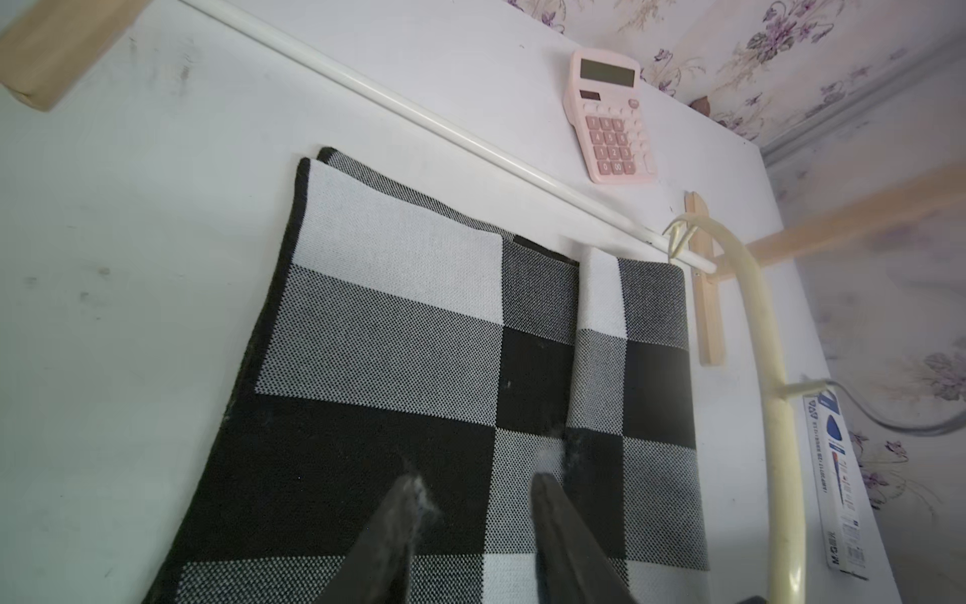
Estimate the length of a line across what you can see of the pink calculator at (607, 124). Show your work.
Actual span ≈ 15.1 cm
Edge pixels: (595, 49), (617, 183)
Span in the image = √((617 - 595)² + (183 - 49)²) = 136 px
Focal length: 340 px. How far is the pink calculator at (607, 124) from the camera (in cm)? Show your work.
Distance from the camera = focal length · actual span / span in the image = 340 · 15.1 / 136 = 37.8 cm
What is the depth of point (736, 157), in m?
0.579
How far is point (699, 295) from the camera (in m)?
0.409
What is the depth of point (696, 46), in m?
0.514
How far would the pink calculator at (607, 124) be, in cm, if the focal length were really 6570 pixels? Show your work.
Distance from the camera = focal length · actual span / span in the image = 6570 · 15.1 / 136 = 729.5 cm
